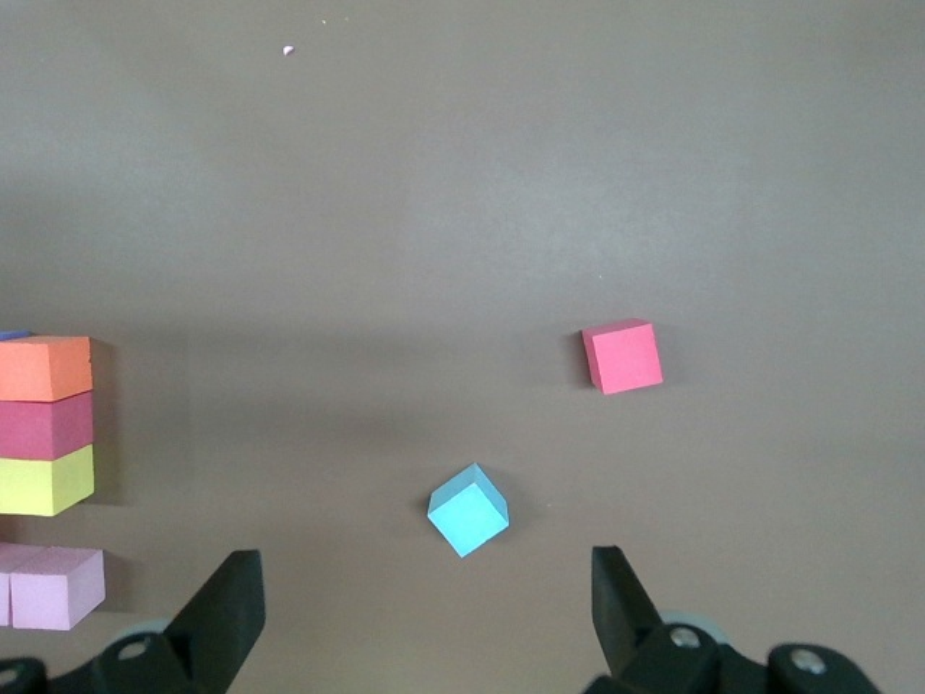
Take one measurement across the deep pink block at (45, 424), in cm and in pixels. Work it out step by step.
Actual span ≈ 5.8 cm
Edges: (45, 402), (47, 459)
Apparent span = √((47 − 45)² + (459 − 402)²) = 57 px
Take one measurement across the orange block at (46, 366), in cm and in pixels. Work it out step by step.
Actual span ≈ 6.4 cm
Edges: (46, 337), (46, 401)
Apparent span = 401 − 337 = 64 px
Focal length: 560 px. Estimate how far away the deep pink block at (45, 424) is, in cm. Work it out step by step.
Distance = focal length × actual span ÷ apparent span = 560 × 5.8 ÷ 57 = 57.0 cm
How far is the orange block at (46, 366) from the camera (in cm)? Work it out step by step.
Distance = focal length × actual span ÷ apparent span = 560 × 6.4 ÷ 64 = 56.0 cm
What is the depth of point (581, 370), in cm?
60.6
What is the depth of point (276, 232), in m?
0.59
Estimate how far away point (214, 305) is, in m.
0.60
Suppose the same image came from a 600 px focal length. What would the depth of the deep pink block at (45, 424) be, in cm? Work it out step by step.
Distance = focal length × actual span ÷ apparent span = 600 × 5.8 ÷ 57 = 61.1 cm
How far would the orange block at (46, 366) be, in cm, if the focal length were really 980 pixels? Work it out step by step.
Distance = focal length × actual span ÷ apparent span = 980 × 6.4 ÷ 64 = 98.0 cm
